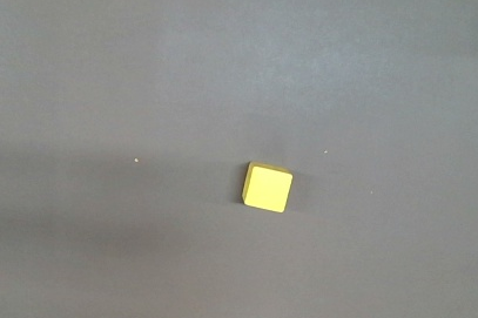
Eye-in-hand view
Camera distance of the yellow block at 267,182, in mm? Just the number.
554
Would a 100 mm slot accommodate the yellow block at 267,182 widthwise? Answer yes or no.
yes
